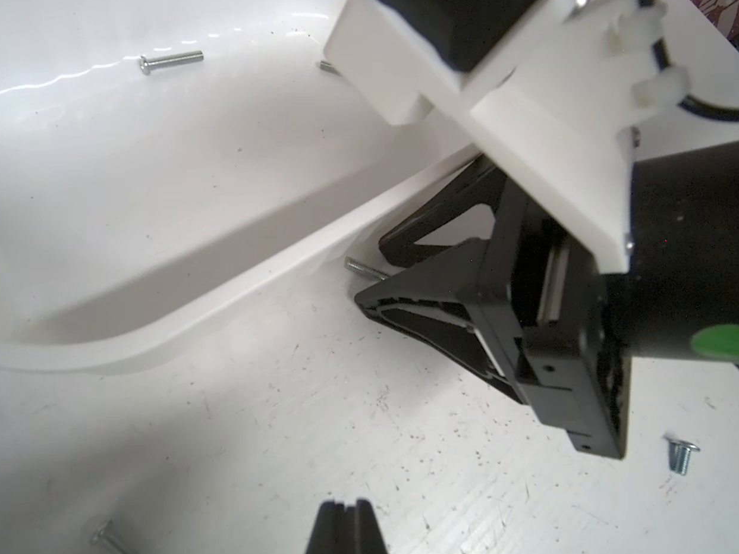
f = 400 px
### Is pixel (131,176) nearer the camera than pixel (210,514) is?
No

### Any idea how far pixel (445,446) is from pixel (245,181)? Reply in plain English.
Approximately 0.152 metres.

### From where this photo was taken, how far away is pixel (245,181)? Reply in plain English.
I'd say 0.197 metres.

